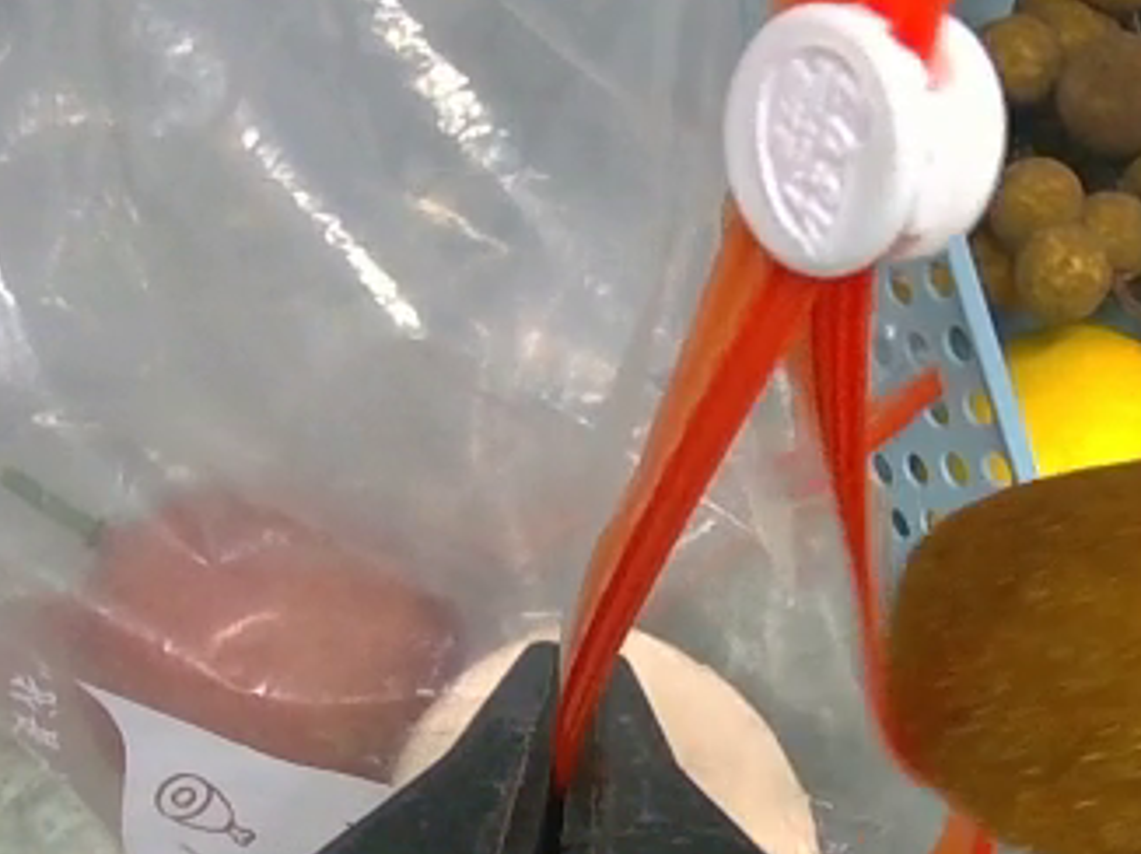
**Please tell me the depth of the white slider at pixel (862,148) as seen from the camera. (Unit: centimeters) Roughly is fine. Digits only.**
9

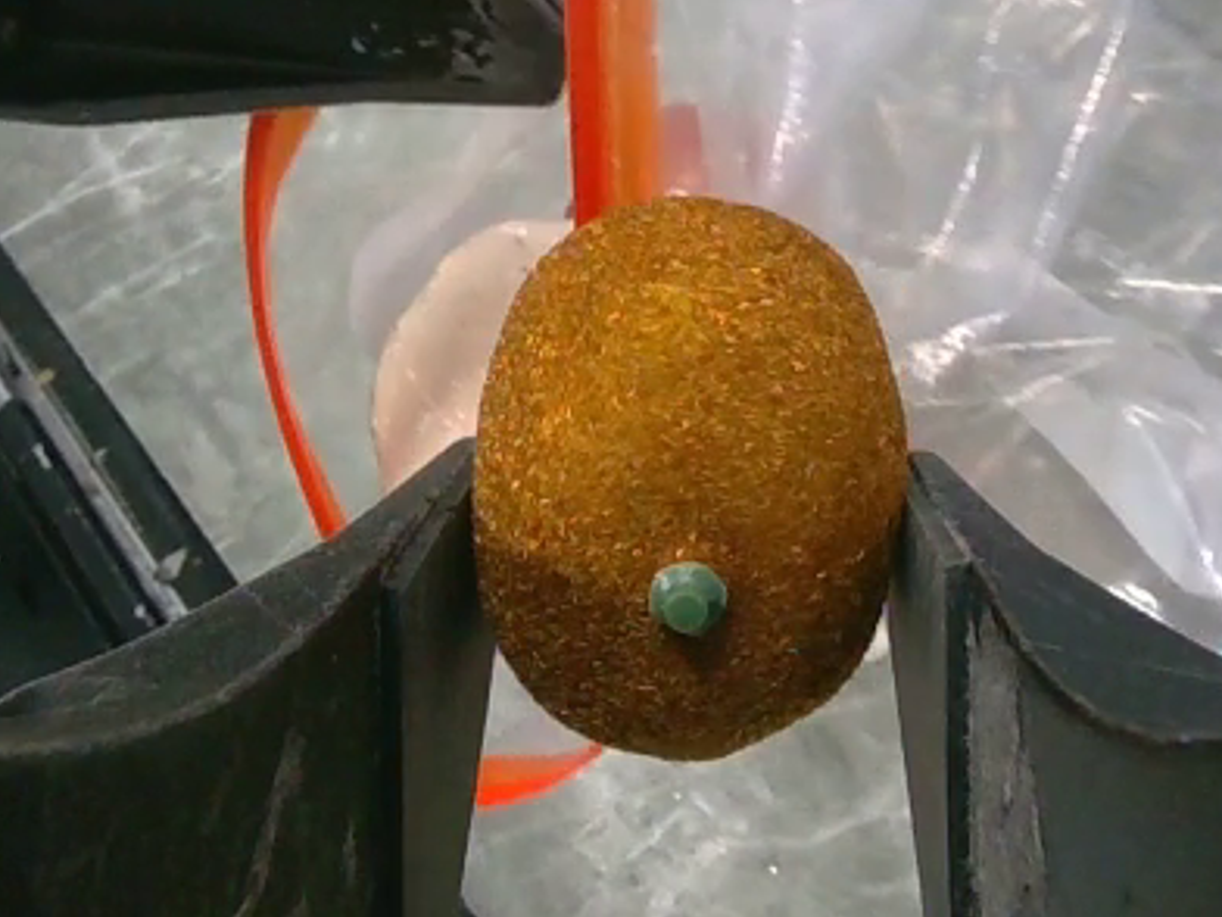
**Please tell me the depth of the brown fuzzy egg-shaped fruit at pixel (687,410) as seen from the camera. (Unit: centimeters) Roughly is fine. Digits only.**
11

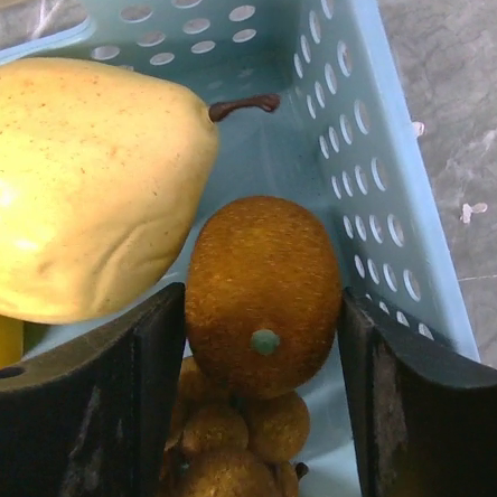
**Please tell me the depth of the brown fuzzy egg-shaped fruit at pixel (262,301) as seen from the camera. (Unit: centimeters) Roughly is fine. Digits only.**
11

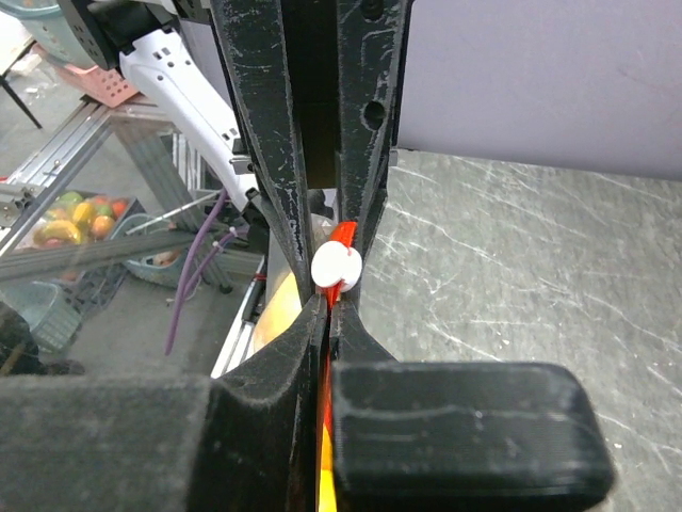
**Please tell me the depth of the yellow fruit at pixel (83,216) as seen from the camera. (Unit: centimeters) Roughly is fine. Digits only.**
72

